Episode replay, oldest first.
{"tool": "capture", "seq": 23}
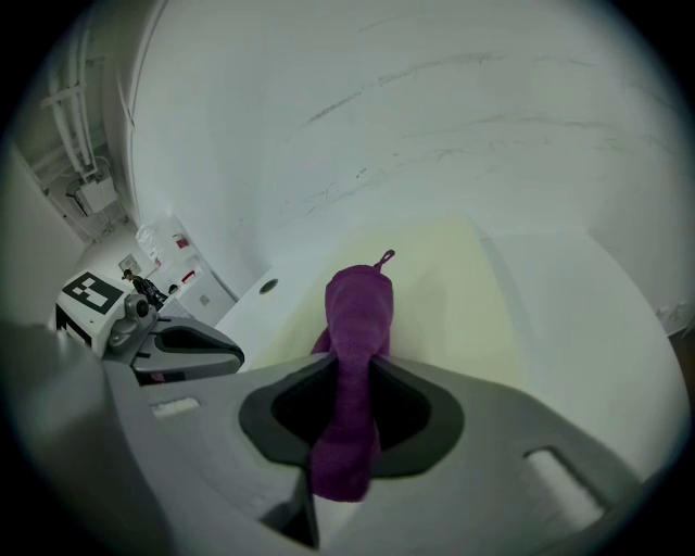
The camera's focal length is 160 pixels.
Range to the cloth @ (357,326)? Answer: 10 cm
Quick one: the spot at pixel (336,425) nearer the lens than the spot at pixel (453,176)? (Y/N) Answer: Y
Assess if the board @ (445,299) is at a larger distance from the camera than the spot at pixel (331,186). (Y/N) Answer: N
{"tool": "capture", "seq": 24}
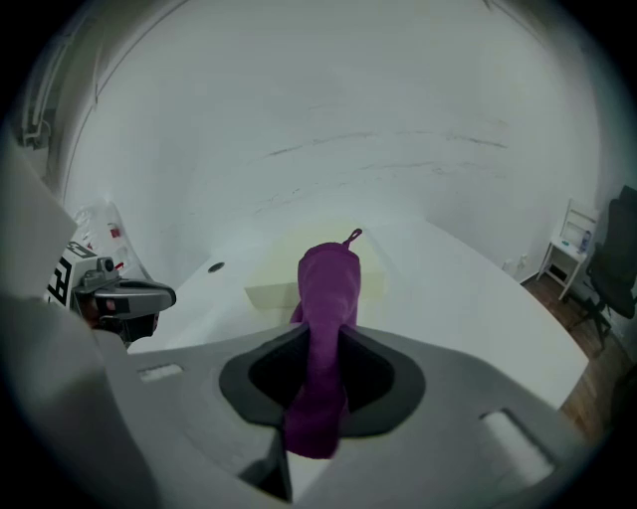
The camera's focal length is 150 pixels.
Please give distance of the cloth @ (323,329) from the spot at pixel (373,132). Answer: 54 cm
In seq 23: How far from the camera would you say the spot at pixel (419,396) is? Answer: 6 cm
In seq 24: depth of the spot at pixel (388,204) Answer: 48 cm
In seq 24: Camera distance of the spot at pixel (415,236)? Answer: 42 cm
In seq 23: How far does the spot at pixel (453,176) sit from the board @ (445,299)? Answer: 21 cm
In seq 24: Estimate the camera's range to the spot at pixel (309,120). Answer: 37 cm
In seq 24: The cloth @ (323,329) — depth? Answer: 10 cm
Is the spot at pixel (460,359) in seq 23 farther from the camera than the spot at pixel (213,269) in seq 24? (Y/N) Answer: N
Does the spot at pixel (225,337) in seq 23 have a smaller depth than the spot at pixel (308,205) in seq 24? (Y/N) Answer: Y
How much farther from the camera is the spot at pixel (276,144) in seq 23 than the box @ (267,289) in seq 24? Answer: 4 cm
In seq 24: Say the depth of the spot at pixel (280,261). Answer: 32 cm
